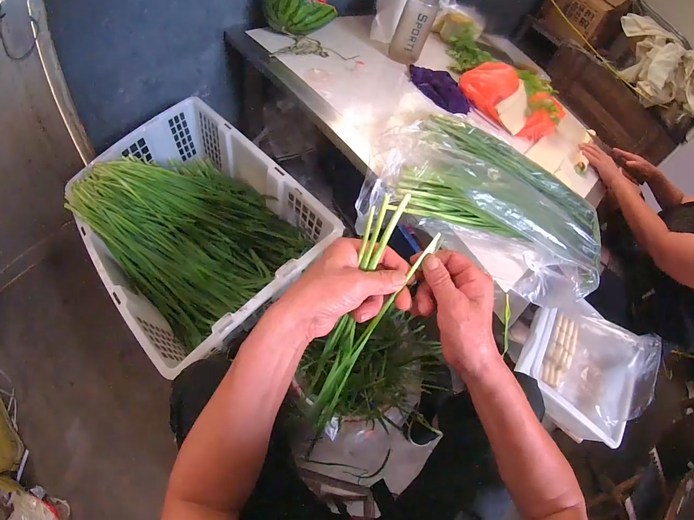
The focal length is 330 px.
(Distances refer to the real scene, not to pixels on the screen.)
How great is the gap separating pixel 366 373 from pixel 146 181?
1.782 feet

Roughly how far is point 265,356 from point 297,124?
2.469 feet

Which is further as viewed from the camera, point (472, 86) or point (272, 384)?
point (472, 86)

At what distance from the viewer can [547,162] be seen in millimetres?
598

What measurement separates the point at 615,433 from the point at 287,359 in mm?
748

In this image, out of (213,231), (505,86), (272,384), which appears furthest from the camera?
(505,86)

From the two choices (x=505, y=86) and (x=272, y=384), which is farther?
(x=505, y=86)

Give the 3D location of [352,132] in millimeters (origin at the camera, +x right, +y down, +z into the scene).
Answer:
(7, -203, 492)

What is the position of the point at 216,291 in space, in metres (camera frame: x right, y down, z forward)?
(-0.215, 0.050, 0.507)

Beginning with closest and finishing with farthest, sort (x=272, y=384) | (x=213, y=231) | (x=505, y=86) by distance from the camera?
(x=272, y=384) < (x=213, y=231) < (x=505, y=86)

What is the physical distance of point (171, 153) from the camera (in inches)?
24.39

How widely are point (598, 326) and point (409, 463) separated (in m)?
0.587

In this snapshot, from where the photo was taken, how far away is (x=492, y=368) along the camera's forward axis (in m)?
0.276

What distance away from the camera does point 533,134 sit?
2.049ft

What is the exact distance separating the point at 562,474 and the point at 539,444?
0.057m

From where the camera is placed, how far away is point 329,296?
274mm

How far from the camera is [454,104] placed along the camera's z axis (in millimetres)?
596

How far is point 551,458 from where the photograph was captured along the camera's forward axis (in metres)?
0.247

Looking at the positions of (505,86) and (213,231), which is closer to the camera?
(213,231)

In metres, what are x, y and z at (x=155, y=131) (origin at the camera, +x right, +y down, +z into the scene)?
(-0.402, -0.269, 0.558)

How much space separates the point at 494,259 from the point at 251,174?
0.445 meters

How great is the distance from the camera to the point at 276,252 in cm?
56.2

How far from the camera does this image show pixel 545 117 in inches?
25.18
